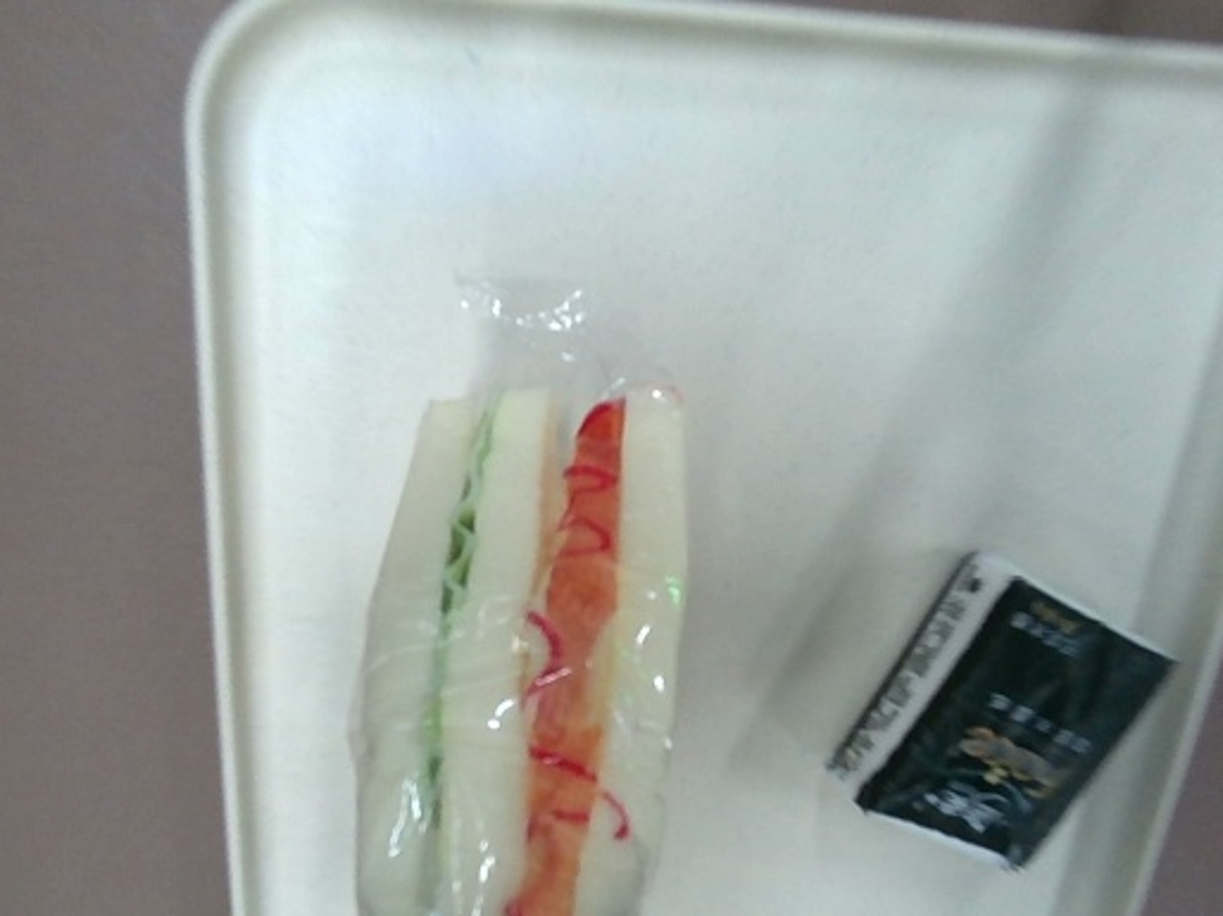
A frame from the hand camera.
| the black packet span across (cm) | 6 |
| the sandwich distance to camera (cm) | 13 |
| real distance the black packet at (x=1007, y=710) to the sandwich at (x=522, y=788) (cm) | 15 |
